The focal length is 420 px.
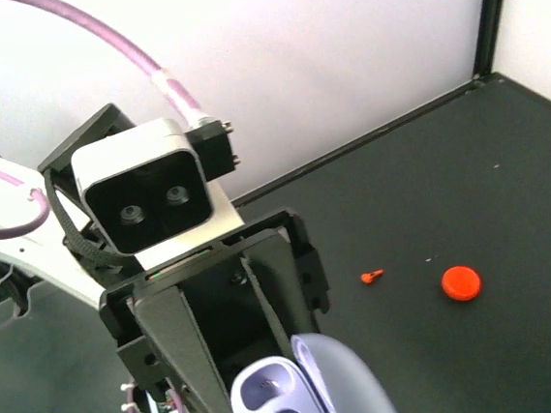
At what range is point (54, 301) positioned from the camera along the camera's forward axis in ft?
2.404

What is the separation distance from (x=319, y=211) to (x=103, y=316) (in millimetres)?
559

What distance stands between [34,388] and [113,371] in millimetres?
124

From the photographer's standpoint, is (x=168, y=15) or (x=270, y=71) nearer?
(x=168, y=15)

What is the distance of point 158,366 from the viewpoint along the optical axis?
0.647 feet

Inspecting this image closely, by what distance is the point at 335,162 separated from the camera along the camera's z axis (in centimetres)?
80.5

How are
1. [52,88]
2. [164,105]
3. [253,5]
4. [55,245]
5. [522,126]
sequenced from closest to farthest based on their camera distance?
[55,245] → [52,88] → [253,5] → [164,105] → [522,126]

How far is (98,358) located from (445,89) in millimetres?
869

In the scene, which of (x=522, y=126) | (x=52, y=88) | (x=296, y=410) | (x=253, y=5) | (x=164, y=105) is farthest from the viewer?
(x=522, y=126)

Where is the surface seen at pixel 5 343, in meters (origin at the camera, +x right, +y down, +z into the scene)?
(-0.437, 0.223, 0.697)

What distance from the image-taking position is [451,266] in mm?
600

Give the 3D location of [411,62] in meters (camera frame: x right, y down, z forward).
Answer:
(0.278, -0.295, 0.841)

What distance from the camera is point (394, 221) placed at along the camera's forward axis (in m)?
0.678

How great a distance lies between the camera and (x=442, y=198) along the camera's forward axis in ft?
2.247

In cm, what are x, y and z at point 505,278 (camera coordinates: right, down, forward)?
(32.2, 10.0, 56.8)

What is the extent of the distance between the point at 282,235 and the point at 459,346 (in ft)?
1.381

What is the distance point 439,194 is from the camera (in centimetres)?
69.3

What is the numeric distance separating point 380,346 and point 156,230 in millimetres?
456

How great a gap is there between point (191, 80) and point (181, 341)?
58.2 cm

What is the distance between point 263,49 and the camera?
27.49 inches

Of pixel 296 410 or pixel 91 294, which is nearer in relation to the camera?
pixel 296 410

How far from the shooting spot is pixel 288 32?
2.281 ft

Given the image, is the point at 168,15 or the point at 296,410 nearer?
the point at 296,410
